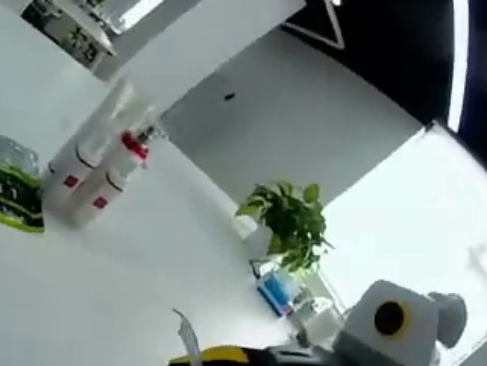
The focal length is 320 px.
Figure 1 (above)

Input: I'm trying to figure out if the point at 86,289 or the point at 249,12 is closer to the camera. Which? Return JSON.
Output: {"value": "point at 86,289"}
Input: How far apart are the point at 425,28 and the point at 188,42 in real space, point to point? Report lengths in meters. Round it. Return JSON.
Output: {"value_m": 2.0}
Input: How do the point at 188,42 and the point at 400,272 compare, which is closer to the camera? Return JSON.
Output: {"value": "point at 400,272"}
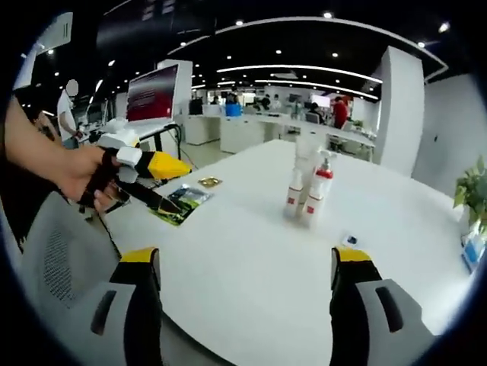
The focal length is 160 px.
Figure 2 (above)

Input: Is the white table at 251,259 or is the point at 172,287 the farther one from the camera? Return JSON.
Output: {"value": "white table at 251,259"}
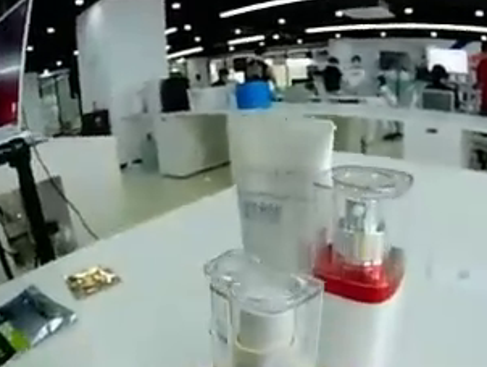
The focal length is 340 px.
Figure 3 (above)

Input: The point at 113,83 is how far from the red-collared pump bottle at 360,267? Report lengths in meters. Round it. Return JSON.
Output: {"value_m": 4.6}
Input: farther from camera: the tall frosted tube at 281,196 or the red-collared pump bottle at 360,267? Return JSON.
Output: {"value": "tall frosted tube"}
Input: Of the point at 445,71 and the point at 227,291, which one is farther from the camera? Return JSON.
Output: {"value": "point at 445,71"}
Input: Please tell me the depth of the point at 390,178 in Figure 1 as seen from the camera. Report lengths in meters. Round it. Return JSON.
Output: {"value_m": 2.5}
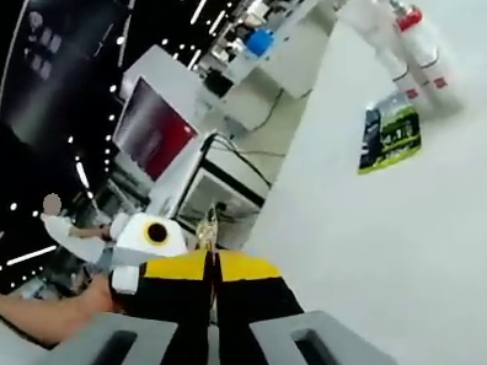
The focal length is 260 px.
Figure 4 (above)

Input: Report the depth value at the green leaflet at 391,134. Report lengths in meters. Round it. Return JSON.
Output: {"value_m": 0.3}
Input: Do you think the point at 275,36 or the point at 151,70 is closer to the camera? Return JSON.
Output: {"value": "point at 275,36"}
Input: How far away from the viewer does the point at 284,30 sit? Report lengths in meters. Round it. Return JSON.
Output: {"value_m": 2.7}
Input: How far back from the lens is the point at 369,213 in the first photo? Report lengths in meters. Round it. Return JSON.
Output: {"value_m": 2.5}
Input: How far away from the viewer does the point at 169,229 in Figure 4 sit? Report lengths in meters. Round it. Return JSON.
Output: {"value_m": 0.3}
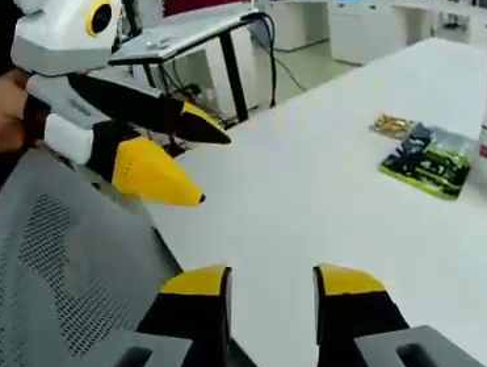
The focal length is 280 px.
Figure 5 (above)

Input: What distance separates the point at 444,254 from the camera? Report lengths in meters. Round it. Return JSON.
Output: {"value_m": 0.2}
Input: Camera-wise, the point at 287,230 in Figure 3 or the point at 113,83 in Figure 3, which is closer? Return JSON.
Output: {"value": "point at 287,230 in Figure 3"}
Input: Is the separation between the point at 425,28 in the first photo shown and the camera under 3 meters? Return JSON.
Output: {"value": true}
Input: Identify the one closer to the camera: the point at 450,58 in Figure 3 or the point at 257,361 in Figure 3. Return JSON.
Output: {"value": "point at 257,361 in Figure 3"}
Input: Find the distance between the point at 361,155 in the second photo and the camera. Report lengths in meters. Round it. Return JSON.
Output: {"value_m": 3.4}
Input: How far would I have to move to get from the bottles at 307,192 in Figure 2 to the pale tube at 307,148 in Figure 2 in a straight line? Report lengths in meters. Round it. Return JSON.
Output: {"value_m": 0.1}
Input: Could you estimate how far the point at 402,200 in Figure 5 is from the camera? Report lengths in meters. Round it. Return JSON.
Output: {"value_m": 0.3}
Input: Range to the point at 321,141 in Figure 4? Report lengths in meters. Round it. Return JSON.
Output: {"value_m": 0.5}
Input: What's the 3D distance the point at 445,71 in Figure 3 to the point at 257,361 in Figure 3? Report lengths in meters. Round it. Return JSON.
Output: {"value_m": 4.4}
